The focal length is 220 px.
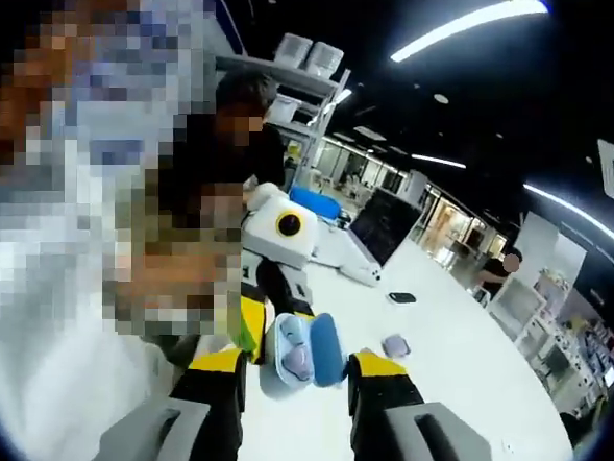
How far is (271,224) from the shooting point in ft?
0.712

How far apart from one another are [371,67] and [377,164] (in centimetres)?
300.2

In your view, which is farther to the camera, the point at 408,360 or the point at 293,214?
the point at 408,360

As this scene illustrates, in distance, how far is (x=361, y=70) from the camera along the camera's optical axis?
260.8 centimetres

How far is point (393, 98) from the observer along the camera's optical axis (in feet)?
9.887

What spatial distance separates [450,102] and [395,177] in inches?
119.26

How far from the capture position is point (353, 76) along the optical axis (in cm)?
288.3

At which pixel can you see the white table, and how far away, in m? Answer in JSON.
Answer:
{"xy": [466, 381], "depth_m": 0.316}

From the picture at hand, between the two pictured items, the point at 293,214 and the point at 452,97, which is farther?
the point at 452,97

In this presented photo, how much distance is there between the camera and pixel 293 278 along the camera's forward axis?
0.217 m

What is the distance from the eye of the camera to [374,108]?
3.706 metres

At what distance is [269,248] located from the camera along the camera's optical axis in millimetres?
221

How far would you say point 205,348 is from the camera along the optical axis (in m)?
0.244

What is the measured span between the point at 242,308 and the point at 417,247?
4.984 feet

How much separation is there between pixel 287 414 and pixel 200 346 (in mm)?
147

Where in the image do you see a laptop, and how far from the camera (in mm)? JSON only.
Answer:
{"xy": [377, 231], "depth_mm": 758}

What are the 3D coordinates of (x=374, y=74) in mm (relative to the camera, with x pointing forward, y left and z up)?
(2565, -1011, 2347)

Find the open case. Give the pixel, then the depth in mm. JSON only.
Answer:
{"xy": [308, 350], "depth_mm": 108}

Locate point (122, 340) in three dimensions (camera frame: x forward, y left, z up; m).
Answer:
(0.220, 0.289, -0.164)
